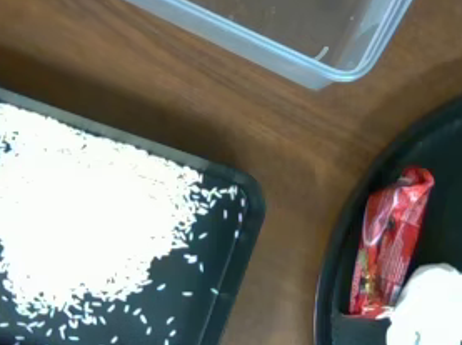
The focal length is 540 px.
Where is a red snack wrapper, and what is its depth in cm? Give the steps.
Position in the image: (397, 202)
Edge pixels: (365, 317), (406, 169)
Span in pixels = sqrt((406 - 365)**2 + (317 - 169)**2) = 154 px
Real span ~ 10.9 cm
Distance = focal length * real span / span in pixels = 540 * 10.9 / 154 = 38.2 cm
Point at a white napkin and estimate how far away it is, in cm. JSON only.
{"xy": [441, 315], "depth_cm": 37.2}
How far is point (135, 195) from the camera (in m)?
0.39
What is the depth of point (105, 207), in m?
0.38
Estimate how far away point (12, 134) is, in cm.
38.0
